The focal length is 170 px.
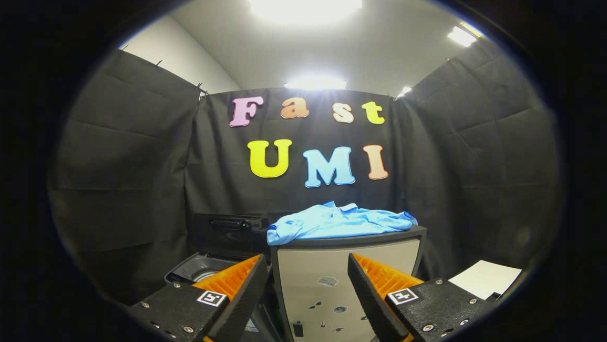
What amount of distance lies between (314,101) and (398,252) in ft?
4.486

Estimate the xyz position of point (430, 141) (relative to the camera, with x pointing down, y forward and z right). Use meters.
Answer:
(-0.266, 0.961, 0.893)

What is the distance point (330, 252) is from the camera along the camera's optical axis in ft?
1.162

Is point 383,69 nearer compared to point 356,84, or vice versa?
point 383,69

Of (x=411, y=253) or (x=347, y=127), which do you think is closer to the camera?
(x=411, y=253)

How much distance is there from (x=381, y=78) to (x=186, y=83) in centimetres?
279.0

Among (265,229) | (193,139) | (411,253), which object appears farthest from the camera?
(193,139)

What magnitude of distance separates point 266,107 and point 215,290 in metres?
1.435

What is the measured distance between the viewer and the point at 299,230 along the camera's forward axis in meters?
0.385

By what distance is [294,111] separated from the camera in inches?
51.77

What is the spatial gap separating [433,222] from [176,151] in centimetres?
184.4

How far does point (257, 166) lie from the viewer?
1.207 meters

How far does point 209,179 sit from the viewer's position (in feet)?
3.598

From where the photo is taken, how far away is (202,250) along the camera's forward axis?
613mm

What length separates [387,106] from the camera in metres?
1.361

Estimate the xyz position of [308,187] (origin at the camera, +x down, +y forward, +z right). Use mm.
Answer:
(131, 1184, 36)

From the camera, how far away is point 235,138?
1.229 metres

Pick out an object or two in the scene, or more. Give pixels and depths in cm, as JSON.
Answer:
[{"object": "cabinet", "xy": [345, 293], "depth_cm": 33.6}, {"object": "shirt", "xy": [338, 222], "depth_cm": 43.3}, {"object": "washer", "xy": [206, 269], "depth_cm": 57.5}]
